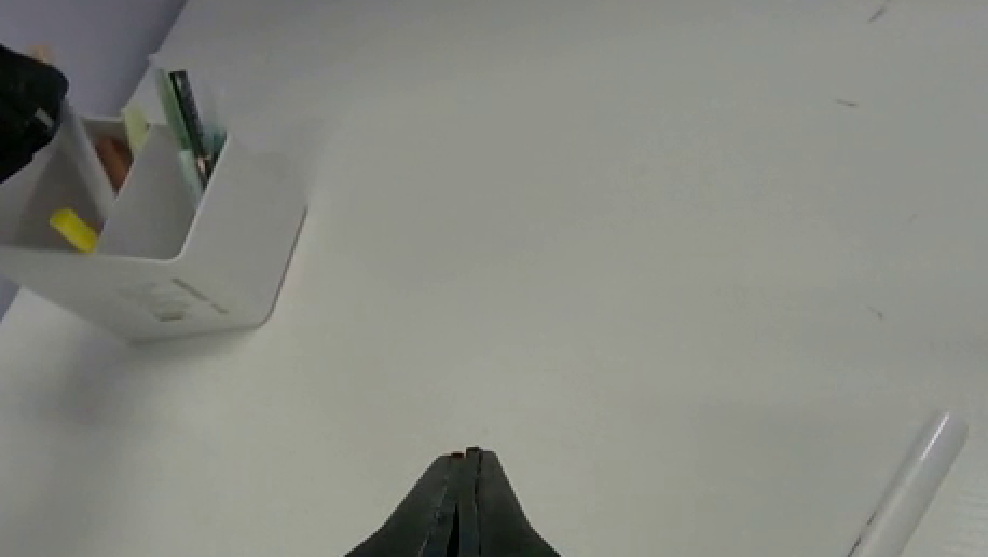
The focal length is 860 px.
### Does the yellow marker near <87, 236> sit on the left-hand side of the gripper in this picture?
yep

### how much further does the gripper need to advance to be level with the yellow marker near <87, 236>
About 0.280 m, forward only.

